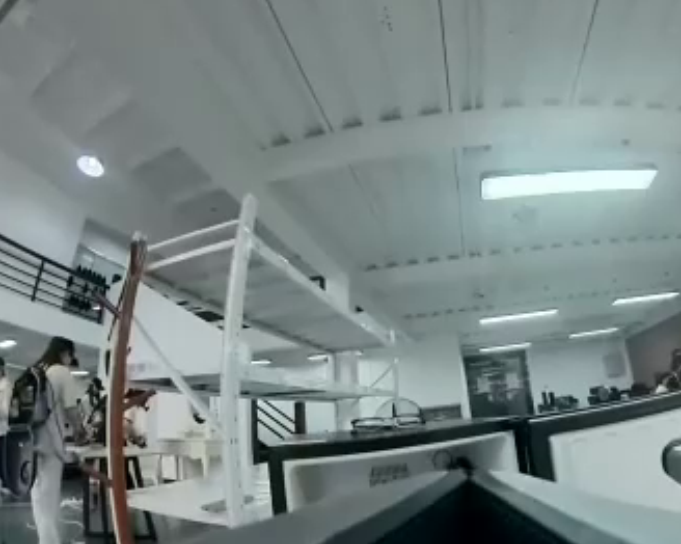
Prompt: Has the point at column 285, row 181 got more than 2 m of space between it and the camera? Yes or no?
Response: yes

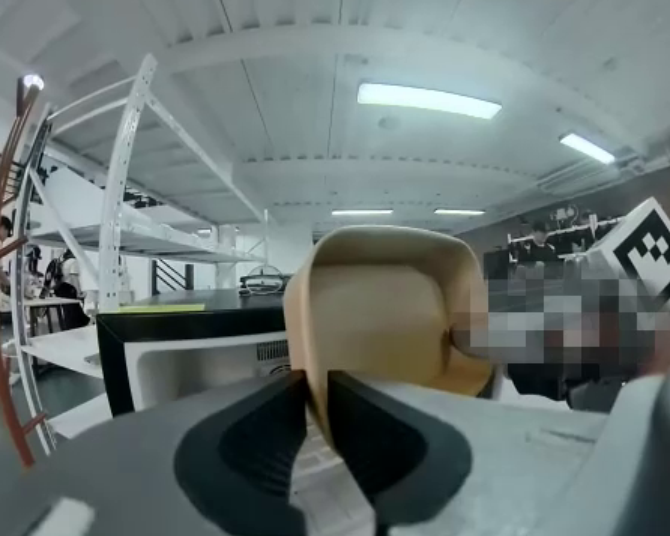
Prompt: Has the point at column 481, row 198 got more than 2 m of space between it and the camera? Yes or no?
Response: yes

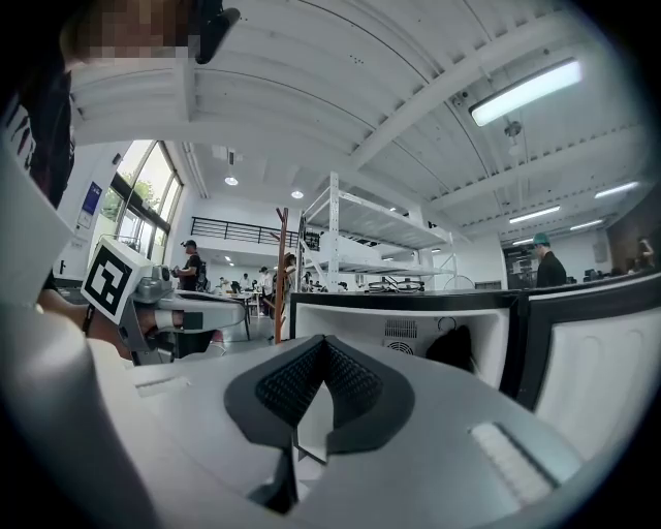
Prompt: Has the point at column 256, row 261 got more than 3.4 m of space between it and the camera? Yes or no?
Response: yes

